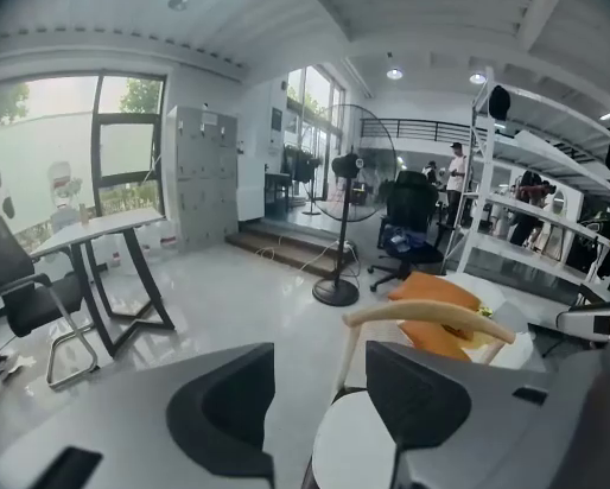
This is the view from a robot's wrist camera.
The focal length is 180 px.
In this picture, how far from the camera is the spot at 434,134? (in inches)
238.7
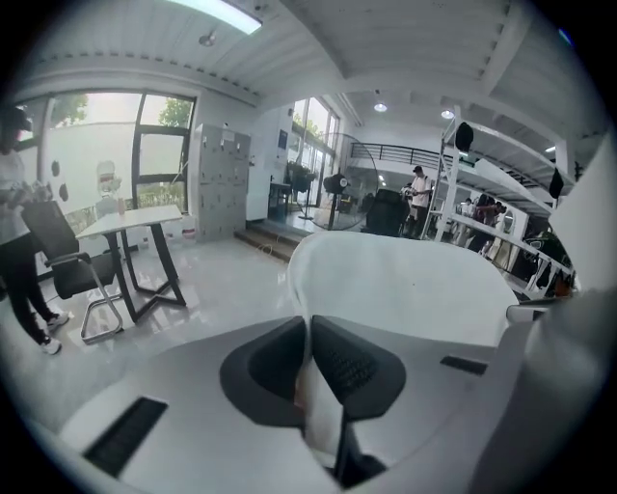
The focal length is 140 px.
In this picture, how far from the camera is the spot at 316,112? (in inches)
188.9
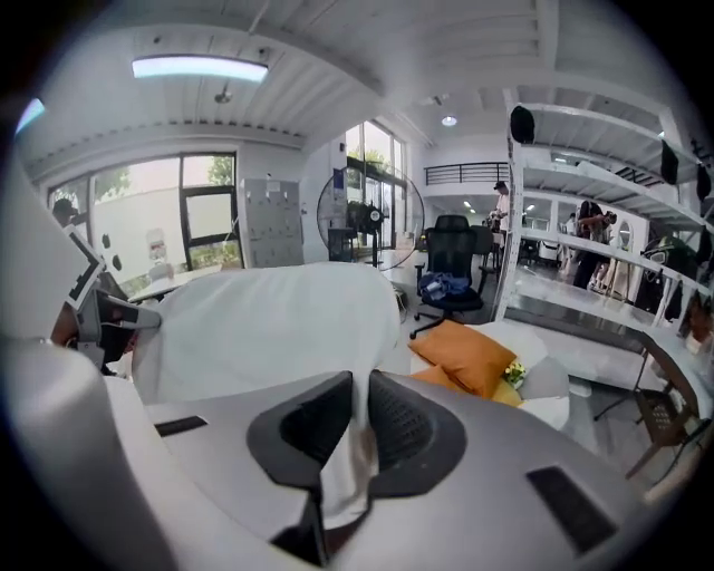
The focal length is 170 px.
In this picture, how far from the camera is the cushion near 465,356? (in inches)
33.6
